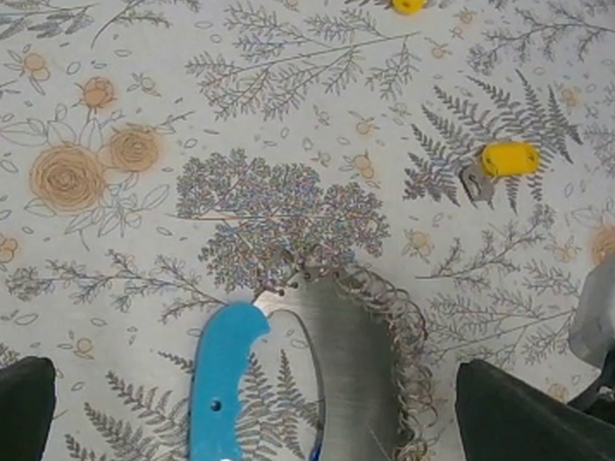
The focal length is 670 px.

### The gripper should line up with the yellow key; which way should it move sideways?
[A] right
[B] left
[A] right

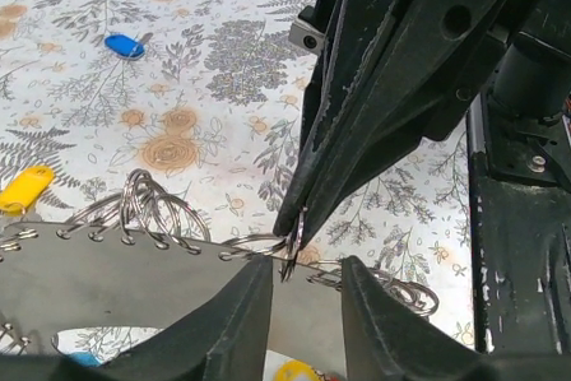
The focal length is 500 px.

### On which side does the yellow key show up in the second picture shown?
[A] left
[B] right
[A] left

